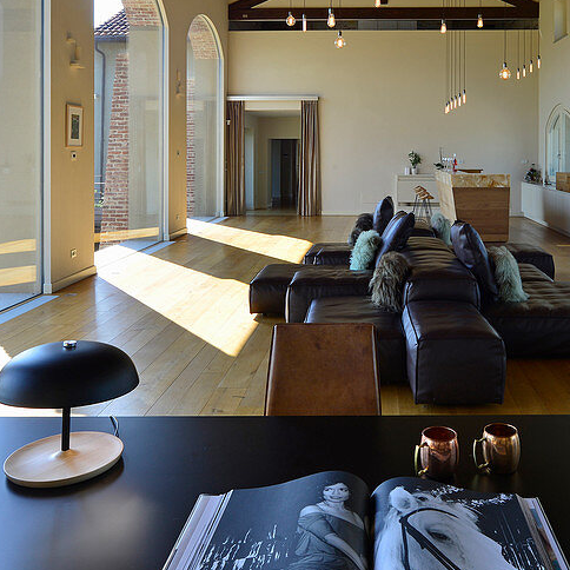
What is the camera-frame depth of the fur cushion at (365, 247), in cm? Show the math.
Edge pixels: (371, 229), (359, 271)
True size across the line of sight ≈ 32.4 cm
Size in the image = √((371 − 359)² + (271 − 229)²) = 44 px
Focal length ≈ 720 px
Distance = focal length × true size / size in the image = 720 × 32.4 / 44 = 530.2 cm
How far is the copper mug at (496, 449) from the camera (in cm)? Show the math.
Edge pixels: (497, 422), (497, 475)
True size across the line of sight ≈ 9.9 cm
Size in the image = 475 − 422 = 53 px
Distance = focal length × true size / size in the image = 720 × 9.9 / 53 = 134.5 cm
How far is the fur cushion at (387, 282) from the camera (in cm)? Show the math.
Edge pixels: (396, 251), (382, 309)
True size across the line of sight ≈ 36.8 cm
Size in the image = √((396 − 382)² + (309 − 251)²) = 60 px
Distance = focal length × true size / size in the image = 720 × 36.8 / 60 = 441.6 cm
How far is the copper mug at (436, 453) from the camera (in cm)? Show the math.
Edge pixels: (436, 426), (436, 481)
True size across the line of sight ≈ 10.0 cm
Size in the image = 481 − 426 = 55 px
Distance = focal length × true size / size in the image = 720 × 10.0 / 55 = 130.9 cm
